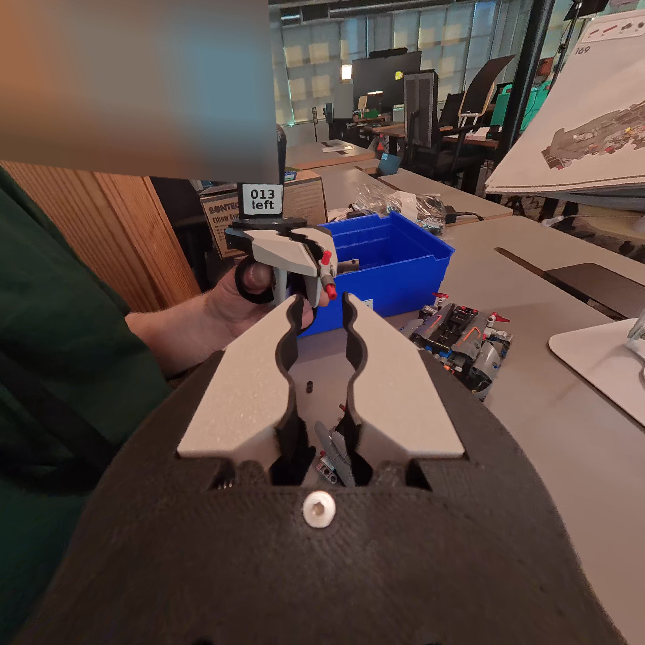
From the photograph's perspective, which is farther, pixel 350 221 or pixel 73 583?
pixel 350 221

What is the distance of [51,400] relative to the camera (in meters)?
0.178

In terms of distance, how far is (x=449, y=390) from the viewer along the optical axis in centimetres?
7.9

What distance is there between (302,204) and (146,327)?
46.0cm

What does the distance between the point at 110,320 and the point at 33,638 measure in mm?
270

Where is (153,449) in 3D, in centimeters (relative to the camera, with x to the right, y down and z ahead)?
(-3.9, 3.0, 6.3)

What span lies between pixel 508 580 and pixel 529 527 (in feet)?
0.045

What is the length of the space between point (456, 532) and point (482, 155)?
9.904 ft

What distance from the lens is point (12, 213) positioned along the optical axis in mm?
203

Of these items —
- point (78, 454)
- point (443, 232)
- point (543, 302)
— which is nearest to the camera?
point (78, 454)

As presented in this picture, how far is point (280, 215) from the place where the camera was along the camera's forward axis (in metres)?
0.294

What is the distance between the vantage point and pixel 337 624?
0.123 ft

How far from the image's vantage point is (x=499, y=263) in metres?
0.538

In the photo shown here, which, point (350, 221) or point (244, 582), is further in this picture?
point (350, 221)

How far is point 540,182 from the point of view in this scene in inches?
11.80

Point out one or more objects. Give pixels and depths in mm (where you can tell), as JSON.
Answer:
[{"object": "open instruction booklet", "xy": [575, 122], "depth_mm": 297}, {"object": "blue bin", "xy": [387, 265]}, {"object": "grey sub-assembly", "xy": [333, 450], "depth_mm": 252}, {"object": "connector", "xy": [329, 287], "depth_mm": 153}, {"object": "dark grey partly built car", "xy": [460, 345], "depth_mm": 294}]

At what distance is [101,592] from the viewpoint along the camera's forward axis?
0.131 feet

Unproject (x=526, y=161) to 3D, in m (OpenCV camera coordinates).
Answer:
(0.245, -0.194, 0.326)
